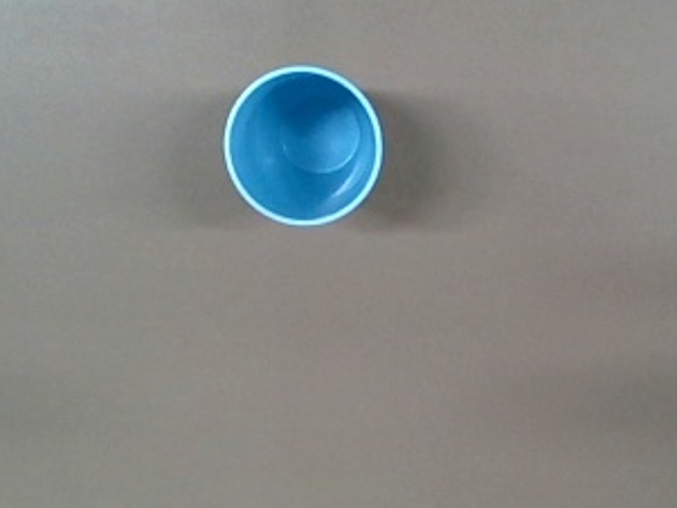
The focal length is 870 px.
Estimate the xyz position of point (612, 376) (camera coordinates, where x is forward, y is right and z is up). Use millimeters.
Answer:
(552, 178, -80)

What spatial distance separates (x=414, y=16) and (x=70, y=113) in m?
0.218

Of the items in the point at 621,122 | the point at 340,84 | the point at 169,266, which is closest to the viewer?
the point at 340,84

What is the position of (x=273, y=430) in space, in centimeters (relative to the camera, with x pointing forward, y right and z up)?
(57.7, -4.1, -11.5)

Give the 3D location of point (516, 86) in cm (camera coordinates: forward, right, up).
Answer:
(52.1, 10.8, 10.2)

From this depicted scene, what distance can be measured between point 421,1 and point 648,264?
21.6 centimetres

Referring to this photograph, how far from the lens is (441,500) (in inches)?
22.74

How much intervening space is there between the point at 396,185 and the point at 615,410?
0.672 feet

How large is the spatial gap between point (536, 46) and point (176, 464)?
35.4 cm

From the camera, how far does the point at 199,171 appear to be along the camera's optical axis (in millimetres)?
547

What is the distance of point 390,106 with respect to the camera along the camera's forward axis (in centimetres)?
53.0

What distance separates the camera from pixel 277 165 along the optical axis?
521 mm

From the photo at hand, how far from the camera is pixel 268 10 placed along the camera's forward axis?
0.524 m

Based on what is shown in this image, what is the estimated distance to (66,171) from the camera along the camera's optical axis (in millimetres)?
553

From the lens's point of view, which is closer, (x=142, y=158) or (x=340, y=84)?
(x=340, y=84)

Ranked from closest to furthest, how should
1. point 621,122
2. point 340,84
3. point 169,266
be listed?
point 340,84, point 621,122, point 169,266

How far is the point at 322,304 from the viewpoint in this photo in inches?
21.95

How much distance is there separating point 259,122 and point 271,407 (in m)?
0.188

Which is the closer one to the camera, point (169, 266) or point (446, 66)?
point (446, 66)

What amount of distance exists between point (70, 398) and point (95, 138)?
17.0 centimetres

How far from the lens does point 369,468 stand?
577 mm

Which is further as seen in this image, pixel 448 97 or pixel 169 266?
pixel 169 266

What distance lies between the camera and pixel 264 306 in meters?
0.561
